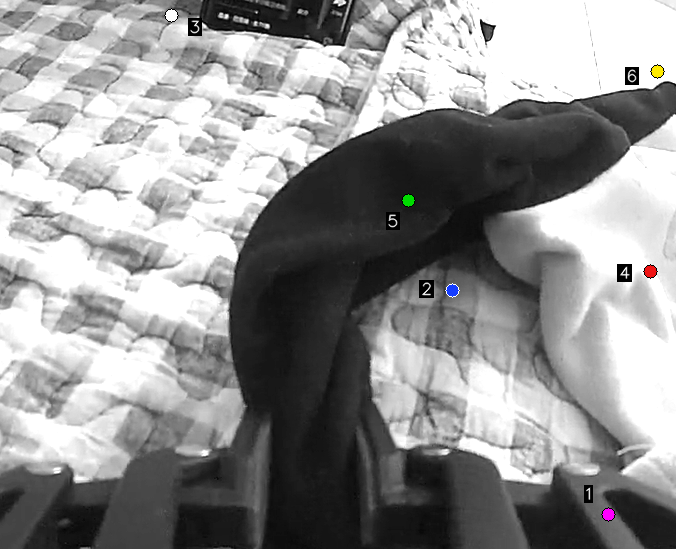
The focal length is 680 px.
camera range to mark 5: 0.170 metres.
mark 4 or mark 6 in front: Mark 4.
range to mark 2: 0.220 metres.
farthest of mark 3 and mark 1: Mark 3.
